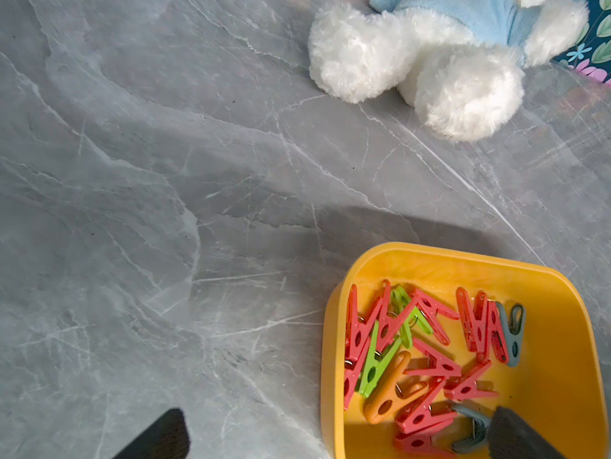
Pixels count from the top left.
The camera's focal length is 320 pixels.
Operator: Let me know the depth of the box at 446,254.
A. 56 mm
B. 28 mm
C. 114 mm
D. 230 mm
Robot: D.
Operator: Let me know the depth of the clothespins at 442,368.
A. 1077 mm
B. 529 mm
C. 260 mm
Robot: C.
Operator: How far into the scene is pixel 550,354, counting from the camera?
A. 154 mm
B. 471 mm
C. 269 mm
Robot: C.
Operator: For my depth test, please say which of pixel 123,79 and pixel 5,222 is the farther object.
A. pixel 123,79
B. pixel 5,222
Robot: A.
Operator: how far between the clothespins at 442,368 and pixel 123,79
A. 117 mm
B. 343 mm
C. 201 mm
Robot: B.
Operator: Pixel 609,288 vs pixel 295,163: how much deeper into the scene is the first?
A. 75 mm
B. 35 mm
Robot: A.
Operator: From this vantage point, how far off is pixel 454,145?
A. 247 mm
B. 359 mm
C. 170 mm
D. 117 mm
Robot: B.
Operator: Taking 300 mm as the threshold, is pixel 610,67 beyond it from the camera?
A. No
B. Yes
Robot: B.
